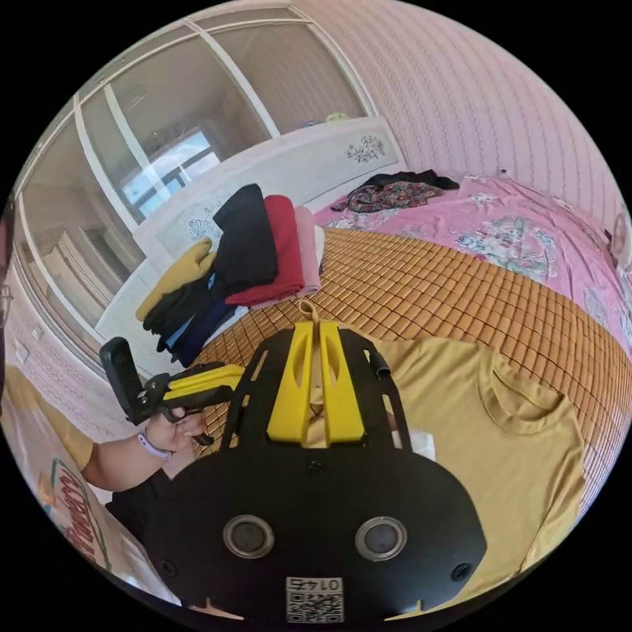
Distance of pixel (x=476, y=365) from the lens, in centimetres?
23.0

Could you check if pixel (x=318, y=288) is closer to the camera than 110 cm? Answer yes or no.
yes

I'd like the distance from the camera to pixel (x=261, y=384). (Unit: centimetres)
7.5

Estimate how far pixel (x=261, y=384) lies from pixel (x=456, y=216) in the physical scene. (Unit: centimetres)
80.9

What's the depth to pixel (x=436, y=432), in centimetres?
20.3

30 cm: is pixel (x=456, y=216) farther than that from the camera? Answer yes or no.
yes

